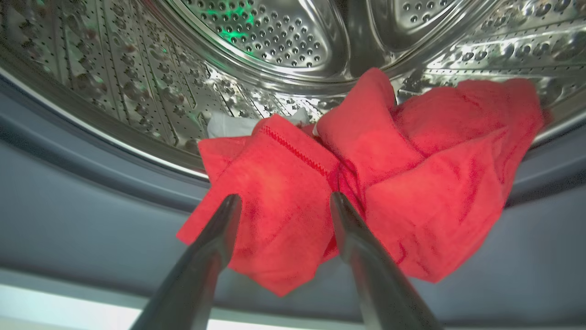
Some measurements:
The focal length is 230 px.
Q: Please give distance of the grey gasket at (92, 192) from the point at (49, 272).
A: 0.048 m
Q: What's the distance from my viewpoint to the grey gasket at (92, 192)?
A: 0.134 m
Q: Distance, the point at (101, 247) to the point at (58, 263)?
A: 0.019 m
